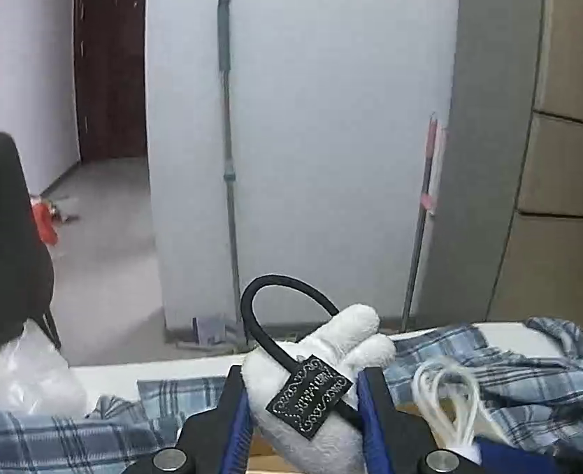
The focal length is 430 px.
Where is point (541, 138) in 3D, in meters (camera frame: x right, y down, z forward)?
(0.577, -0.240, 0.861)

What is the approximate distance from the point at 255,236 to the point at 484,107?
0.82 metres

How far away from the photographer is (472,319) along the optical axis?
1186 millimetres

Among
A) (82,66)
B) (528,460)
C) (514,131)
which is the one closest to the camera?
(528,460)

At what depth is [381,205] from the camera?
4.655 feet

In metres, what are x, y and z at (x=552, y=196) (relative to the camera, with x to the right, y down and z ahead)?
(0.646, -0.111, 0.926)

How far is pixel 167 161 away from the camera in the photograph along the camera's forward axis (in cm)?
127.9

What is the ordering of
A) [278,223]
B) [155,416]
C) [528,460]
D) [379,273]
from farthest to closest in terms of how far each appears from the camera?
[379,273] → [278,223] → [155,416] → [528,460]

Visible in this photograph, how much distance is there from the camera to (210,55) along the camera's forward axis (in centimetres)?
116.7

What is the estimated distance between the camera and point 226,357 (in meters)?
0.43

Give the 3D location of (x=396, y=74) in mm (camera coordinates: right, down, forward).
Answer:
(320, -510, 1247)

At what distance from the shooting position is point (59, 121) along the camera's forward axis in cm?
321.1

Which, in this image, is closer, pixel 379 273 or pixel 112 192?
pixel 379 273

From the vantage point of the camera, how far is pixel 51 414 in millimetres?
270

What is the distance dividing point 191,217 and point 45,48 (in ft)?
8.46

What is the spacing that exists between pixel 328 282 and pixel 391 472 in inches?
57.16

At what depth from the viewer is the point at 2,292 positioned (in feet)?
2.83

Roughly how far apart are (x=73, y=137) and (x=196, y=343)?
9.698 ft

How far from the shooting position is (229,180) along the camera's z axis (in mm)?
1298

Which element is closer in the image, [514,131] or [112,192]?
[514,131]

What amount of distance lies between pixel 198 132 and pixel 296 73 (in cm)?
34.2

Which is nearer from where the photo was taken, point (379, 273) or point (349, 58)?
point (349, 58)

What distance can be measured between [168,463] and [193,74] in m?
1.26
